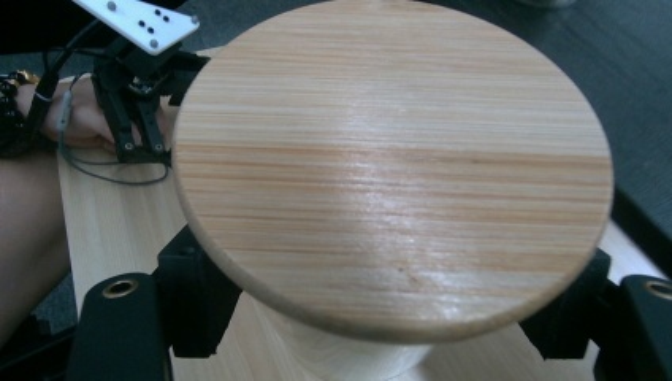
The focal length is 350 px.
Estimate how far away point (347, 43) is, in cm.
7.7
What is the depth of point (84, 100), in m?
0.331
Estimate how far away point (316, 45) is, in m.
0.077
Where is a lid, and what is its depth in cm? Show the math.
Position in the image: (397, 159)
Edge pixels: (176, 133), (609, 206)
Size in pixels = sqrt((609 - 176)^2 + (206 - 133)^2) = 439 px
Physical size ≈ 7.8 cm
Depth = focal length * physical size / size in pixels = 350 * 7.8 / 439 = 6.2 cm
